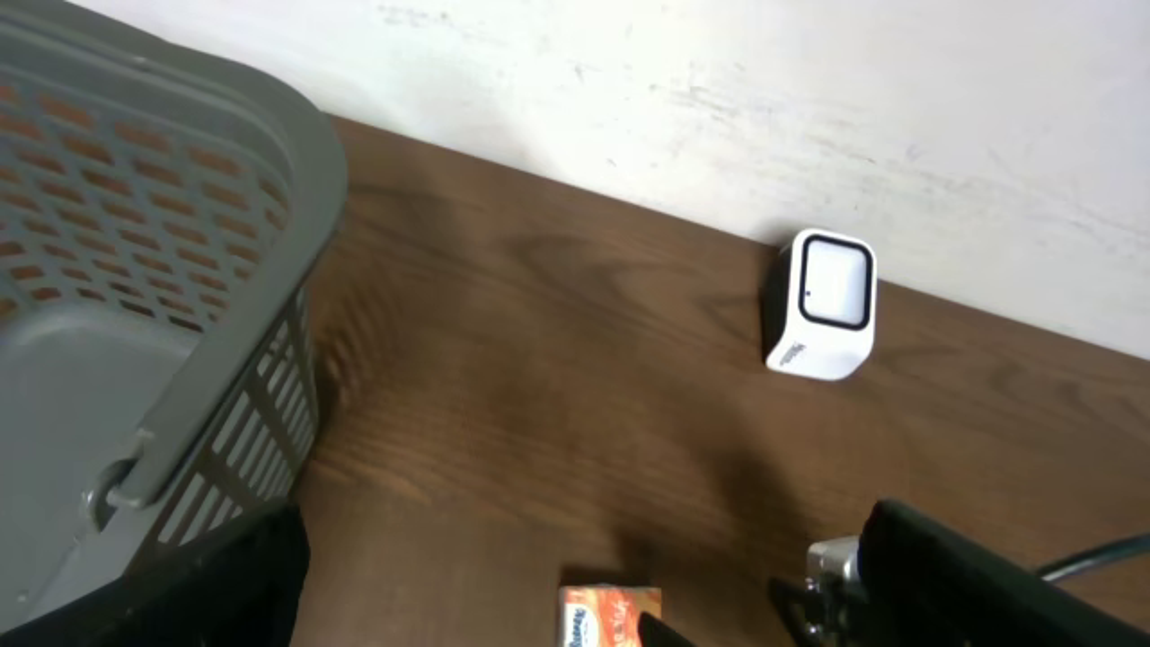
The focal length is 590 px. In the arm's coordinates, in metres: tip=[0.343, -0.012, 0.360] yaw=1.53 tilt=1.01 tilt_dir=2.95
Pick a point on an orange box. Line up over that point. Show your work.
Orange box: pixel (601, 611)
Spot straight below the gripper: (452, 636)
Error right in the picture ≈ 0.098 m
Error up in the picture ≈ 0.016 m
Picture right, in the arm's axes = (cos(yaw), sin(yaw)) = (cos(1.53), sin(1.53)) = (0.041, 0.999)
Picture up, in the arm's axes = (-sin(yaw), cos(yaw)) = (-0.999, 0.041)
Move = error right × picture right + error up × picture up = 0.098 × (0.041, 0.999) + 0.016 × (-0.999, 0.041) = (-0.012, 0.099) m
Goal = tip + move = (0.343, -0.012) + (-0.012, 0.099) = (0.331, 0.087) m
Distance to move = √((-0.012)² + 0.099²) = 0.100 m
Lined up already (within 0.02 m)? 0.100 ≥ 0.02, so no
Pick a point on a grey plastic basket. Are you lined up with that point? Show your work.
Grey plastic basket: pixel (173, 171)
Spot straight below the gripper: (452, 636)
Error right in the picture ≈ -0.185 m
Error up in the picture ≈ 0.209 m
Picture right, in the arm's axes = (cos(yaw), sin(yaw)) = (cos(1.53), sin(1.53)) = (0.041, 0.999)
Picture up, in the arm's axes = (-sin(yaw), cos(yaw)) = (-0.999, 0.041)
Move = error right × picture right + error up × picture up = -0.185 × (0.041, 0.999) + 0.209 × (-0.999, 0.041) = (-0.216, -0.176) m
Goal = tip + move = (0.343, -0.012) + (-0.216, -0.176) = (0.127, -0.188) m
Distance to move = √((-0.216)² + (-0.176)²) = 0.279 m
Lined up (within 0.02 m)? 0.279 ≥ 0.02, so no
